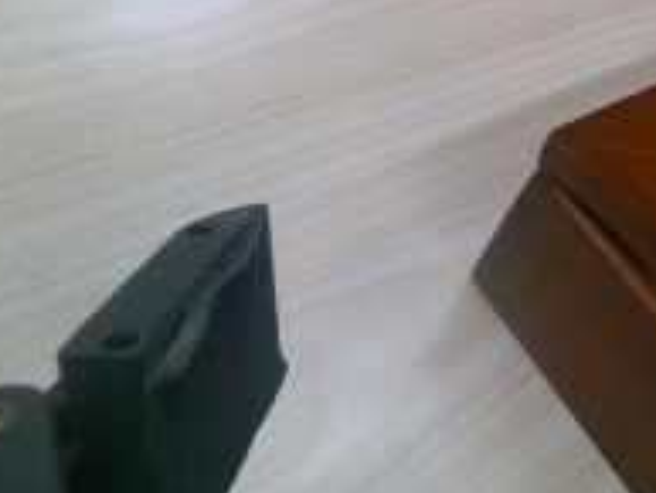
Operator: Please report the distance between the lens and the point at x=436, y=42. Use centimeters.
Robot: That's 25.1 centimeters.
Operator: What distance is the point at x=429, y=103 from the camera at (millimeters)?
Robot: It's roughly 237 millimeters from the lens.
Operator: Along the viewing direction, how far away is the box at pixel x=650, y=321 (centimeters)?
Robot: Roughly 15.0 centimeters.
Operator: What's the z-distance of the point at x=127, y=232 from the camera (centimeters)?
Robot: Its depth is about 19.9 centimeters.
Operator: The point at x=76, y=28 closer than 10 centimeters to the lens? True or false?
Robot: False.
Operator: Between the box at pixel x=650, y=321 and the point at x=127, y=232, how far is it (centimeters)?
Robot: Looks like 13.0 centimeters.
